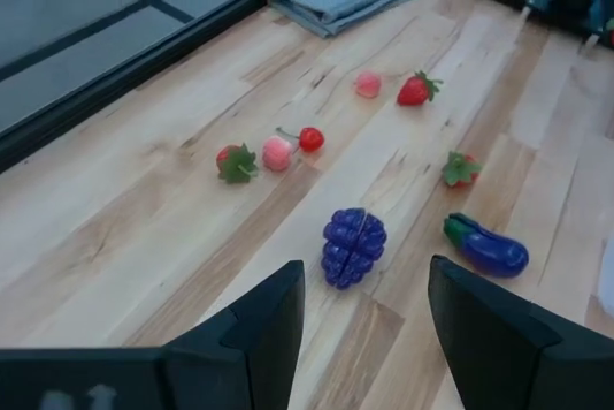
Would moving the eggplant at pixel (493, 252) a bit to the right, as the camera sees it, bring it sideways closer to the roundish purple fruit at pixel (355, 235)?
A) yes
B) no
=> B)
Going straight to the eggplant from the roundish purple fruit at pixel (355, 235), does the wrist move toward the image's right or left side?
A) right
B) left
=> A)
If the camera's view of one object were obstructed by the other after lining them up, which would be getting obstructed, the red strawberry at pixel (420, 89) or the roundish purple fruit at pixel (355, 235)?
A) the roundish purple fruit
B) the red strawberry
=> B)
